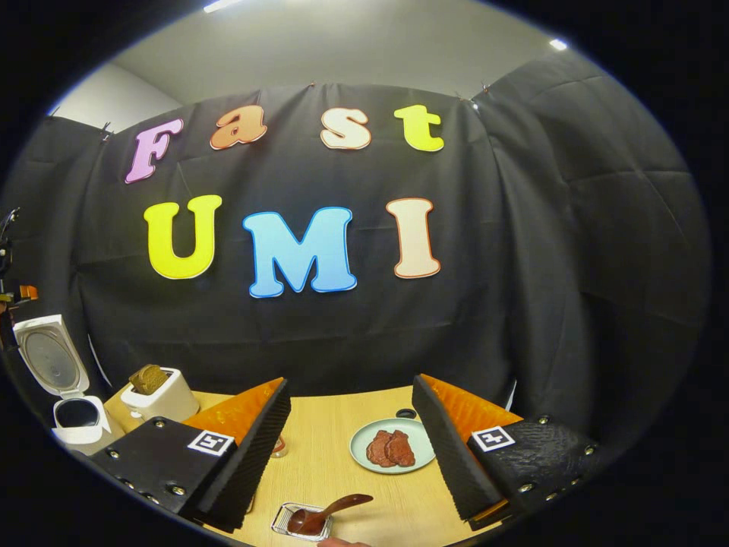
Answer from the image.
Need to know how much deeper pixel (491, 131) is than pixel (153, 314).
approximately 23.7 centimetres
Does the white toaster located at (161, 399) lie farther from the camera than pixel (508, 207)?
no
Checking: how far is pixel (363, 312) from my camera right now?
approximately 74.9 centimetres
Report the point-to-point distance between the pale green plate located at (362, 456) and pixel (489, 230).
approximately 89.0 centimetres
